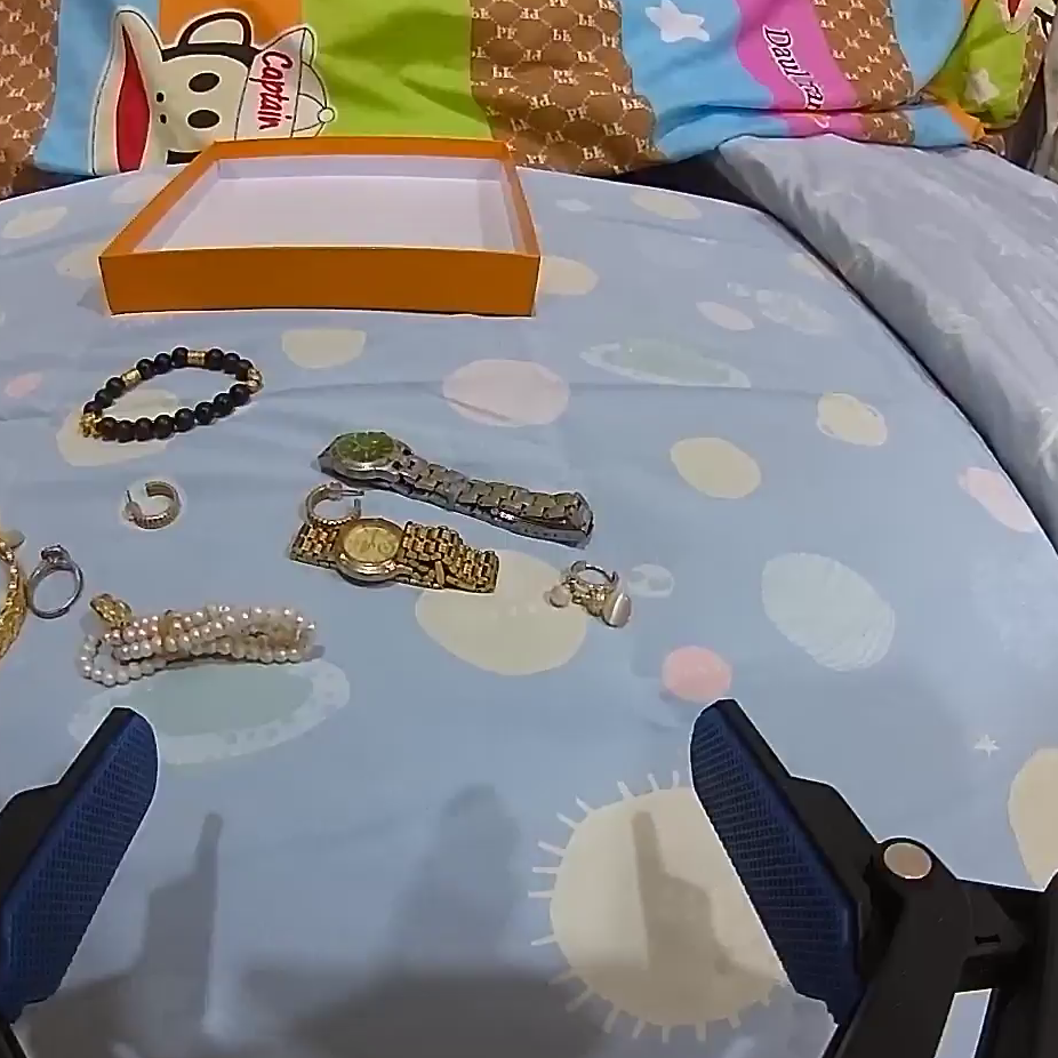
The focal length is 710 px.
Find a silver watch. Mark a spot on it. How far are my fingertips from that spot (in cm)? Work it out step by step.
Where the fingertips would meet: pixel (431, 720), depth ≈ 12.9 cm
Silver watch: pixel (374, 461), depth ≈ 23.4 cm
Forward = object depth - fingertip depth = 23.4 - 12.9 = 10.5 cm
Right of the fingertips ≈ -1.8 cm
Down from the fingertips ≈ -5.8 cm
Total distance = √(forward² + right² + down²) = √(10.5² + (-1.8)² + (-5.8)²) = 12.1 cm
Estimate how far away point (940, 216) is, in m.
0.412
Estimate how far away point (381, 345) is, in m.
0.292
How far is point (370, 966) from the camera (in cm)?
13.1
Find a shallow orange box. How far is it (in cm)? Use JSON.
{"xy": [272, 223], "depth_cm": 39.2}
